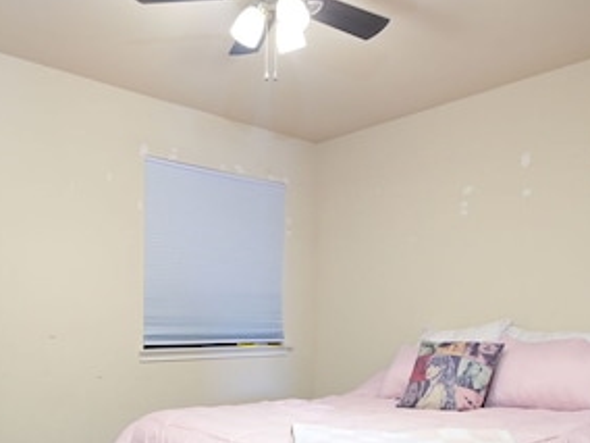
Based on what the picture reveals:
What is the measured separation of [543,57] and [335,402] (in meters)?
2.09

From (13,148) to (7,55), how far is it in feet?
1.58

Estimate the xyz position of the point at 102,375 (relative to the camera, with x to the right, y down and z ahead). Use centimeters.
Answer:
(-114, 91, 332)

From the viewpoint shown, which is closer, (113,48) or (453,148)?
(113,48)

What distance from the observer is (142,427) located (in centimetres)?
237

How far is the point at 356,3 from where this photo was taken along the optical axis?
2750 millimetres

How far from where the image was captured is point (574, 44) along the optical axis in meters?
3.21

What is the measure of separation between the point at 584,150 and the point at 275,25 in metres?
1.90

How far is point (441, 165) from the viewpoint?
12.9 feet

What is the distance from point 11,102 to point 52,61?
1.04ft

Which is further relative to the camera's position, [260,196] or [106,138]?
[260,196]

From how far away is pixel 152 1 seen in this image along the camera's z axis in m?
2.20

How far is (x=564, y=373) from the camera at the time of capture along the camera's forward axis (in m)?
2.76

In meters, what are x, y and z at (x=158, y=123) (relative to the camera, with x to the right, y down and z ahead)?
(-0.87, -0.59, 3.80)

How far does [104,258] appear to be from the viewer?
343cm

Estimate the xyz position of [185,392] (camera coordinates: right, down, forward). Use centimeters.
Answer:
(-71, 111, 368)

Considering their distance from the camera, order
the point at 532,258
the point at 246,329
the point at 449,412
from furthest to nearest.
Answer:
the point at 246,329
the point at 532,258
the point at 449,412

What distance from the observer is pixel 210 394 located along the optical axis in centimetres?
380

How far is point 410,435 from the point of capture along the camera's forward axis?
5.98 feet

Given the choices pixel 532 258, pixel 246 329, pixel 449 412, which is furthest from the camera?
pixel 246 329

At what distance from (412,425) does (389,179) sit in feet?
7.32

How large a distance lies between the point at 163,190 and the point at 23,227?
3.03ft

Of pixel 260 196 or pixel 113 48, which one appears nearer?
pixel 113 48
